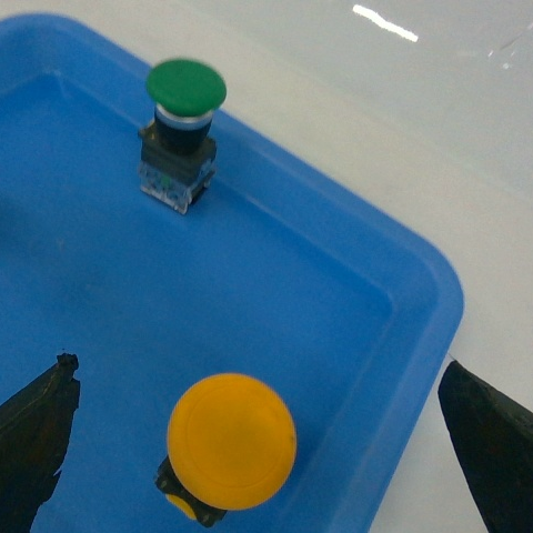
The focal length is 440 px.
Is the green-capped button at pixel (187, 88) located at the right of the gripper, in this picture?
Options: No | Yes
No
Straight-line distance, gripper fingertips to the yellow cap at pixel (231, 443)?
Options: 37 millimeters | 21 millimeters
37 millimeters
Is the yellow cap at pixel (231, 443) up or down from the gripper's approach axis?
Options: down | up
down
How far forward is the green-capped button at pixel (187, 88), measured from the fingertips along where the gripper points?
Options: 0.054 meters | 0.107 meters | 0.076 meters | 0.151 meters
0.151 meters
